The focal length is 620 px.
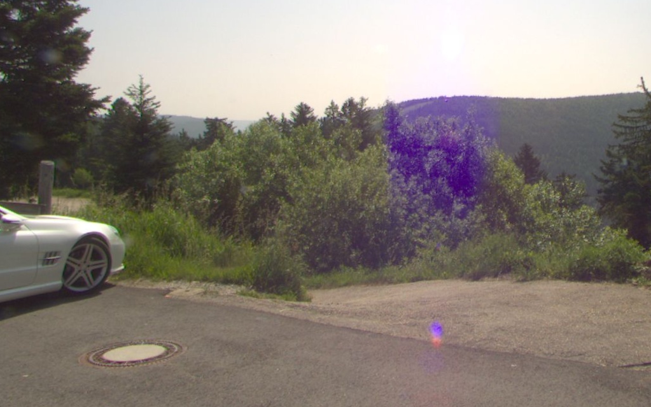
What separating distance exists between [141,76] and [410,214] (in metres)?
19.4

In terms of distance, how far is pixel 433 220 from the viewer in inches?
635

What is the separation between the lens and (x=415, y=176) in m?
17.7

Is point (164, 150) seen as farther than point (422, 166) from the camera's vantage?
Yes

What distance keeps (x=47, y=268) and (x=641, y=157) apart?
57.7 meters

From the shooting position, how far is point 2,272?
670 cm

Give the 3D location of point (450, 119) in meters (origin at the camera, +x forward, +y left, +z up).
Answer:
(18.85, -3.87, 2.48)

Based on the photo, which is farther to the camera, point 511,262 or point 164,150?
point 164,150

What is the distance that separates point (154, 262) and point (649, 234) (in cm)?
5584

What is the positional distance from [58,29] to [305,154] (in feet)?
29.6

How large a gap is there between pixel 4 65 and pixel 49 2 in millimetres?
3802

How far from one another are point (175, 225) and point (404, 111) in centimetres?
1006

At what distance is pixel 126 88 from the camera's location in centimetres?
3144

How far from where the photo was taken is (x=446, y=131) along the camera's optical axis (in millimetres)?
18694

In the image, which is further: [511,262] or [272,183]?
[272,183]

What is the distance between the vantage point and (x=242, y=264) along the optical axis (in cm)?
937

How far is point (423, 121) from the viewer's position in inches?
751

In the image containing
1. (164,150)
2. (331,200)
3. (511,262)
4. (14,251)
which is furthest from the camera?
(164,150)

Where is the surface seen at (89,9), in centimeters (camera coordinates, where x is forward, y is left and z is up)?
(2037, 711, 575)

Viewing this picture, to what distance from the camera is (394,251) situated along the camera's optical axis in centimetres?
1512

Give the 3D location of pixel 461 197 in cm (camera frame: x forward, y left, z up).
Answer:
(1754, -389, 13)

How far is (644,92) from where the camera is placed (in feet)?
177

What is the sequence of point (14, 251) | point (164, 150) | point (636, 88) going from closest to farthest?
point (14, 251), point (164, 150), point (636, 88)
